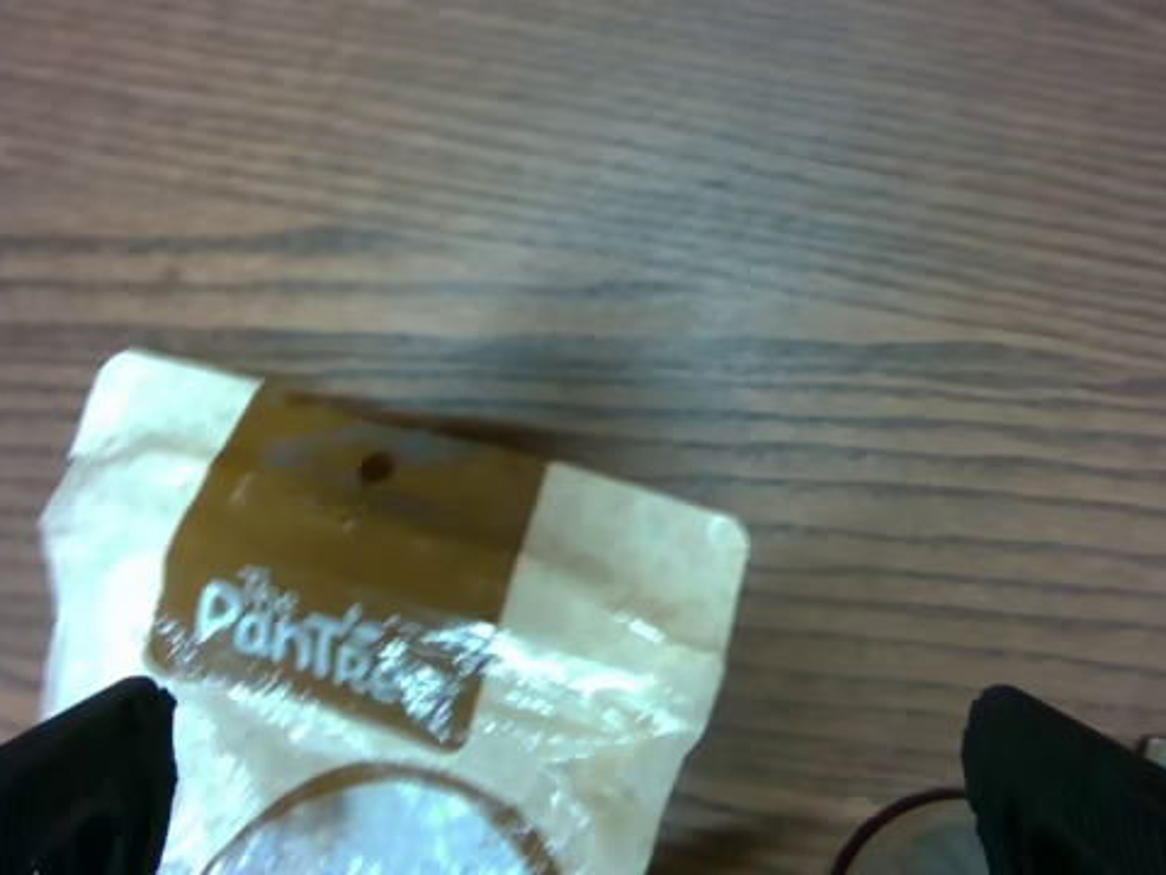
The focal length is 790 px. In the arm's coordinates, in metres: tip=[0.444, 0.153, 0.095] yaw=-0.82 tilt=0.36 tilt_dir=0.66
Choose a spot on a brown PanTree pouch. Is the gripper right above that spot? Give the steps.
Brown PanTree pouch: pixel (419, 608)
Where the gripper would land: (578, 589)
Offset right in the picture ~ -0.032 m
Offset up in the picture ~ -0.005 m
Picture right, in the arm's axes = (cos(yaw), sin(yaw)) = (cos(-0.82), sin(-0.82)) = (0.682, -0.731)
Picture up, in the arm's axes = (-sin(yaw), cos(yaw)) = (0.731, 0.682)
Move = offset right * picture right + offset up * picture up = -0.032 * (0.682, -0.731) + (-0.005) * (0.731, 0.682) = (-0.025, 0.020) m
Goal = tip + move = (0.444, 0.153) + (-0.025, 0.020) = (0.419, 0.173) m
Distance to move = sqrt((-0.025)**2 + 0.020**2) = 0.032 m
Lined up (within 0.02 m)? 0.032 >= 0.02, so no
